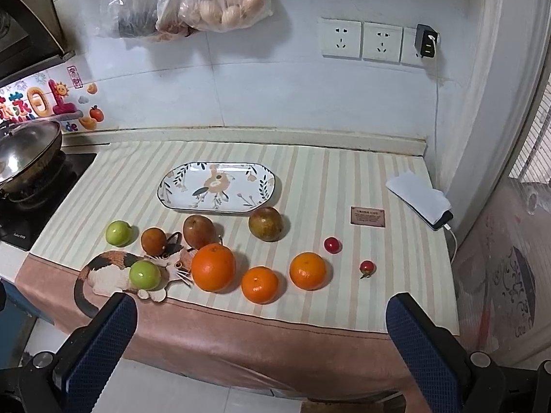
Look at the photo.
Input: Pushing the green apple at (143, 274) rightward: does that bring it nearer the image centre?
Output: yes
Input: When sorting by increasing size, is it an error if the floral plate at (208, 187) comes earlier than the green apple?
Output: yes
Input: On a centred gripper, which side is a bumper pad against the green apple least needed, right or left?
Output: right
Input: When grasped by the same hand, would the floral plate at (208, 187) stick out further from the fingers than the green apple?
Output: yes
